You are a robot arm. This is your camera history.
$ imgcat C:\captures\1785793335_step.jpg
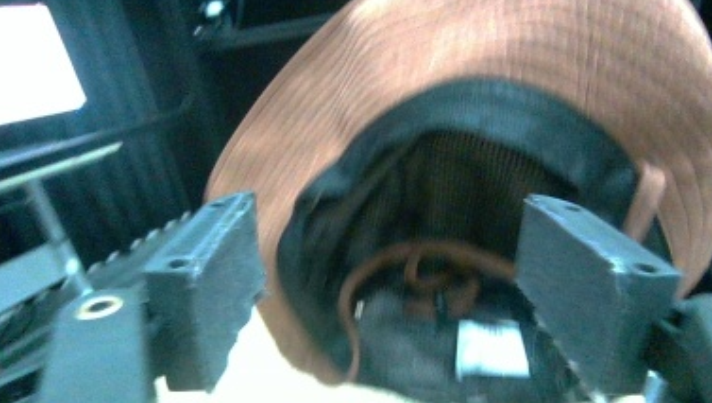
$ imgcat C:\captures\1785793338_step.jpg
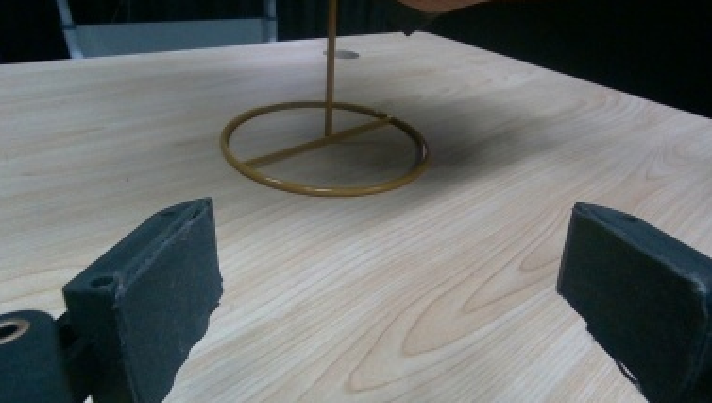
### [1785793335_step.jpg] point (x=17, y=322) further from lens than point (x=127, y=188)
no

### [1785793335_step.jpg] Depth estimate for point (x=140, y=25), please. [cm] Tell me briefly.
About 124 cm.

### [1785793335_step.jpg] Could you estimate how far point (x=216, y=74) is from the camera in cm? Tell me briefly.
139 cm.

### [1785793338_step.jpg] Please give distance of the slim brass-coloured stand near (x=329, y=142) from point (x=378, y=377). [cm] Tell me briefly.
approx 20 cm

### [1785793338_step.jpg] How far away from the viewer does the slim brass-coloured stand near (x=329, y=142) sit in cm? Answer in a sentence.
It's 32 cm away.

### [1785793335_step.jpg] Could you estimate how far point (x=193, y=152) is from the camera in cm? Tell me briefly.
Approximately 147 cm.

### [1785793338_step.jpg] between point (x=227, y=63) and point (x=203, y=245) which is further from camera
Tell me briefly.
Point (x=227, y=63).

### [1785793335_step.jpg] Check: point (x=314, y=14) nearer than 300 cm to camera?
yes

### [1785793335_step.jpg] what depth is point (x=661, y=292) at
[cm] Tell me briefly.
Close to 7 cm.

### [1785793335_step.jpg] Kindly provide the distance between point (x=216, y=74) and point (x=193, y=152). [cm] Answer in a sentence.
I'd say 29 cm.

